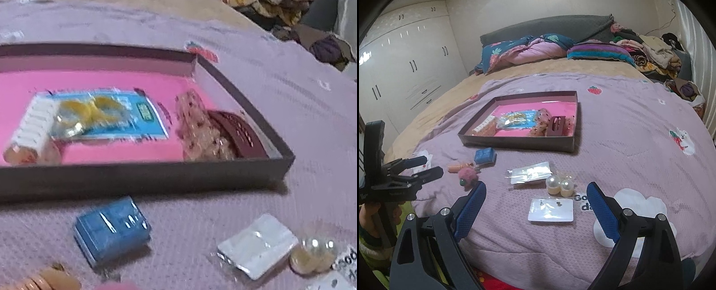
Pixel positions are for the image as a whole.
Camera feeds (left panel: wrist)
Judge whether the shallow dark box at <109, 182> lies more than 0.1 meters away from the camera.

yep

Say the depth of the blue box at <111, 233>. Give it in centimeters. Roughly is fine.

It's roughly 20 centimeters from the lens.

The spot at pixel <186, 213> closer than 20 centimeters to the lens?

nope

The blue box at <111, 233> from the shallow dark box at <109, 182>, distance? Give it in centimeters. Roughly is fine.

Best guess: 5 centimeters.

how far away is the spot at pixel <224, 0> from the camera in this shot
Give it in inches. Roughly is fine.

The depth is 67 inches.

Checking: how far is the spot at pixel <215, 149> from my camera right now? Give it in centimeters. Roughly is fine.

30 centimeters.

